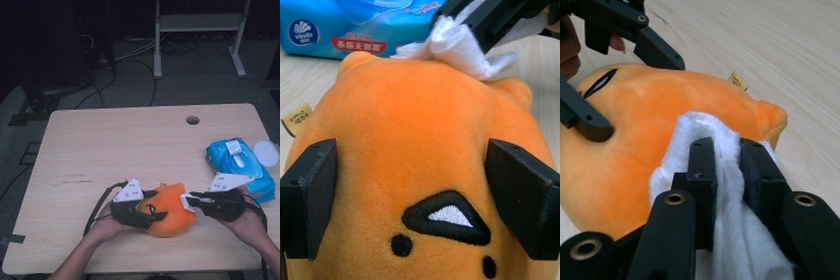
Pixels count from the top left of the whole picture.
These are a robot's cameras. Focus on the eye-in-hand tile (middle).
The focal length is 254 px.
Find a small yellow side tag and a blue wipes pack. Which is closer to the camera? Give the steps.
Small yellow side tag: pixel (298, 118), depth: about 11.1 cm
Blue wipes pack: pixel (352, 27), depth: about 26.8 cm
Compare the depths: 11.1 < 26.8
Answer: small yellow side tag
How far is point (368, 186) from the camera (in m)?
0.081
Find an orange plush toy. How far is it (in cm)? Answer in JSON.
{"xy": [417, 158], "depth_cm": 8.1}
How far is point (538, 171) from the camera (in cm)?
7.0
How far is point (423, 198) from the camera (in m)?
0.078
